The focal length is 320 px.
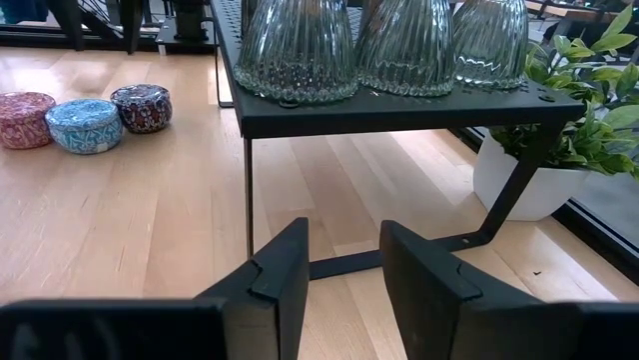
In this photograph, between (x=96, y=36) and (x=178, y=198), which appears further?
(x=96, y=36)

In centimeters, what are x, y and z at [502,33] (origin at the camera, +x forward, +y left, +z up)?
(19.4, -11.1, 8.9)

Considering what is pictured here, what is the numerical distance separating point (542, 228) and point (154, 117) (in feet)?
1.40

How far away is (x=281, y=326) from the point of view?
63mm

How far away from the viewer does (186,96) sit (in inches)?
18.58

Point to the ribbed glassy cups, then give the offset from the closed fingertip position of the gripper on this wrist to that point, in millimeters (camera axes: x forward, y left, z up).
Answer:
(298, 45), offset (45, 20, 83)

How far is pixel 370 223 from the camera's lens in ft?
0.97

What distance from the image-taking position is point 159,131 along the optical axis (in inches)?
15.11

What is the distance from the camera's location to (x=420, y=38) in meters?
0.18

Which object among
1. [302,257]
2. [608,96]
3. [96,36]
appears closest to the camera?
[302,257]

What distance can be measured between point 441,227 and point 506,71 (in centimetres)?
15.0

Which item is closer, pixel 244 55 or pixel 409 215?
pixel 244 55

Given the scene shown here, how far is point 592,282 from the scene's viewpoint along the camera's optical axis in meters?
0.27

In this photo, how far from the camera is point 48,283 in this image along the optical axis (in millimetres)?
213

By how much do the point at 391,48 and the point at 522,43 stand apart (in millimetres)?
91

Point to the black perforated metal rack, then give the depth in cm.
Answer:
[400, 105], 17.2 cm

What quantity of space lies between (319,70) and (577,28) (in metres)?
1.63

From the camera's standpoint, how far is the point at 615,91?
0.896 feet

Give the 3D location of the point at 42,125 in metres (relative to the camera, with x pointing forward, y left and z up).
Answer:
(0.321, 0.277, 0.055)
